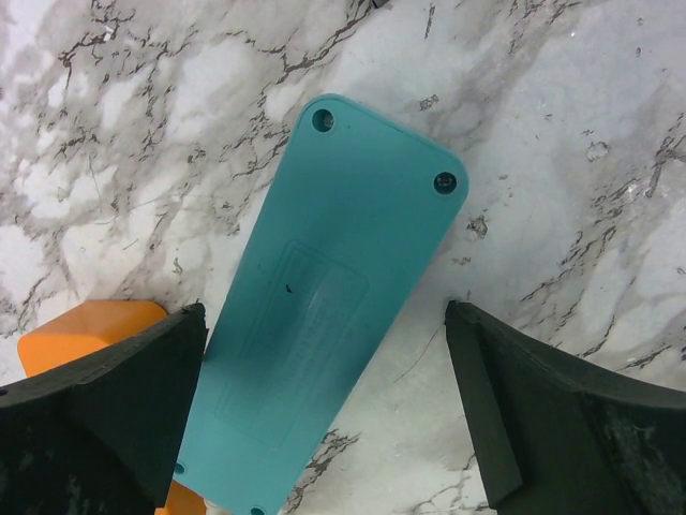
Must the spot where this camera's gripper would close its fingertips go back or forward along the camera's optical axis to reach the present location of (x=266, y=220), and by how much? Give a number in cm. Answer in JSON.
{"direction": "back", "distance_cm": 1.8}

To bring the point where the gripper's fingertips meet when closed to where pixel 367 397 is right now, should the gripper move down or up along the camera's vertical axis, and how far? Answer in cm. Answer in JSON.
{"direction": "down", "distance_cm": 3.7}

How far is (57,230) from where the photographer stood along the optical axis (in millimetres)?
180

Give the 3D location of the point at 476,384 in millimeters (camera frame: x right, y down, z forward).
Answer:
(37, 35, 119)

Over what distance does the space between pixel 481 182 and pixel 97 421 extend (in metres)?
0.122

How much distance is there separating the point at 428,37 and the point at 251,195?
8.0 centimetres

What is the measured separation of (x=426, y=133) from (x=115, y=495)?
127mm

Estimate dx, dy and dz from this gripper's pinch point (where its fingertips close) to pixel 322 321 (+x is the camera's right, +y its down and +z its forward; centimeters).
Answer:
(-0.2, 0.0, -1.3)

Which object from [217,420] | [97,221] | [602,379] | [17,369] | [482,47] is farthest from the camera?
[17,369]

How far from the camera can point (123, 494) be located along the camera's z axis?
0.091 metres

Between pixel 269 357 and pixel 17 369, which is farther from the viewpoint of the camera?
pixel 17 369

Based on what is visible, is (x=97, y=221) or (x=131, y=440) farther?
(x=97, y=221)

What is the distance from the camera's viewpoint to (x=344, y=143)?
12.0 cm

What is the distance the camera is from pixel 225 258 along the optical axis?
0.166 m

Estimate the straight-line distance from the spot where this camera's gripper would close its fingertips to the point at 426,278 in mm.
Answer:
37

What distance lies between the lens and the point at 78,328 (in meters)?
0.159

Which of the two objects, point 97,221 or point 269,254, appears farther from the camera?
point 97,221

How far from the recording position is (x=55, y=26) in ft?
0.495

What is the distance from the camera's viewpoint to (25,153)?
171 mm

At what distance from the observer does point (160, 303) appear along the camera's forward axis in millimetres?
180

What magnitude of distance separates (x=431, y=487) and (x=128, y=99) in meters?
0.198

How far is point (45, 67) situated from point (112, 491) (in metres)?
0.154

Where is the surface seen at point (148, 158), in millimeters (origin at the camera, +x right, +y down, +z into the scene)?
(-76, -39, 159)

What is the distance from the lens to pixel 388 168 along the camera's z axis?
120mm

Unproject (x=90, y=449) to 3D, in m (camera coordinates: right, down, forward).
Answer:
(-0.049, 0.036, 0.080)

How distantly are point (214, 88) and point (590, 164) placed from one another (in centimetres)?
12.6

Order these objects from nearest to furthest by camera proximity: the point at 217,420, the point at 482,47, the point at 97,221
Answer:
the point at 482,47, the point at 217,420, the point at 97,221
